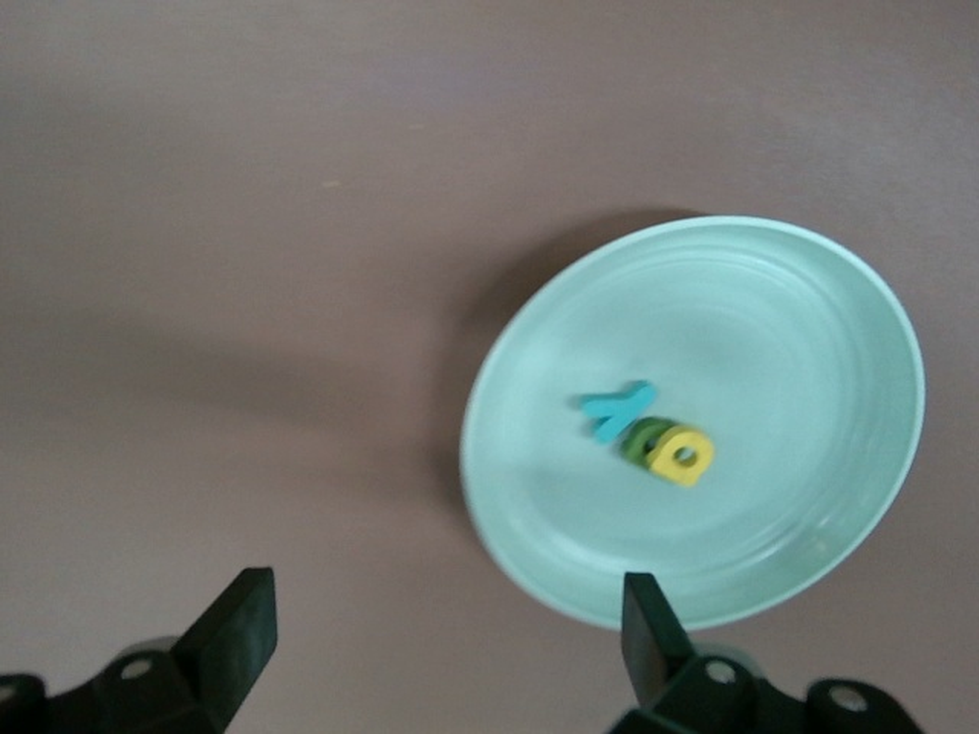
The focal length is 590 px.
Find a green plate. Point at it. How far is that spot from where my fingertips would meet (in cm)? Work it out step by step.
Where the fingertips would meet: pixel (454, 584), depth ≈ 16.4 cm
Green plate: pixel (696, 419), depth ≈ 27.3 cm
Ahead = object depth - fingertip depth = 27.3 - 16.4 = 10.9 cm
Right of the fingertips ≈ 10.5 cm
Down from the fingertips ≈ -3.6 cm
Total distance = √(ahead² + right² + down²) = √(10.9² + 10.5² + (-3.6)²) = 15.6 cm
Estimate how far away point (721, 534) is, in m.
0.295
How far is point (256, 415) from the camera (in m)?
0.265
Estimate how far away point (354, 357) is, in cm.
25.8
